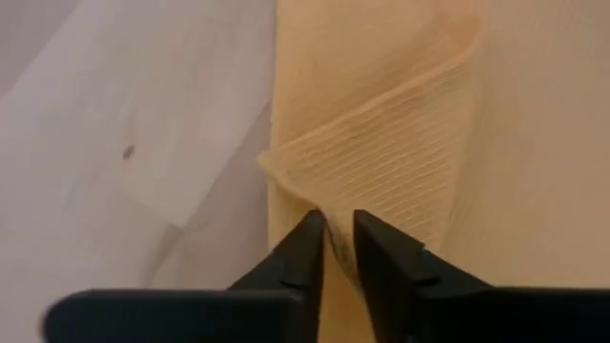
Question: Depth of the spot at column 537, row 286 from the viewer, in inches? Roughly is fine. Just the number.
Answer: 5

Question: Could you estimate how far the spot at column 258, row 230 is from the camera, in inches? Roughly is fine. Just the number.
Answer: 5

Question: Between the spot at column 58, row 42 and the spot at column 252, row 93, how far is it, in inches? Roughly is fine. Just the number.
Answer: 3

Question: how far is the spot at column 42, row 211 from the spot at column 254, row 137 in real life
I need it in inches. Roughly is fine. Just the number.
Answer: 4

